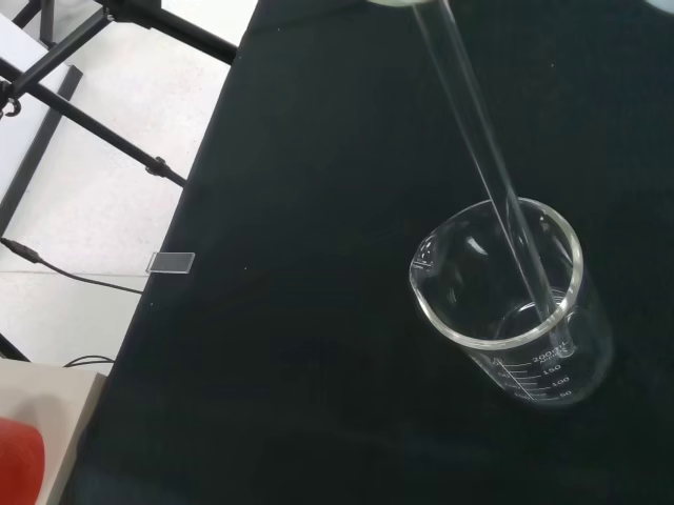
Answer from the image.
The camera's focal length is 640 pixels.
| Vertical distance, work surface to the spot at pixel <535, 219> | 3.6 inches. |
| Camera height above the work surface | 13.0 inches. |
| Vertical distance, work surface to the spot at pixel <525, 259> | 2.4 inches. |
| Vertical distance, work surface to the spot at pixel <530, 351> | 3.4 inches. |
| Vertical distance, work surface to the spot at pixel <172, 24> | 1.6 inches. |
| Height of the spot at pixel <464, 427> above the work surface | 0.0 inches. |
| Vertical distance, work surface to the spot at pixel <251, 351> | 0.0 inches. |
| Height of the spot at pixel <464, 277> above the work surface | 2.6 inches. |
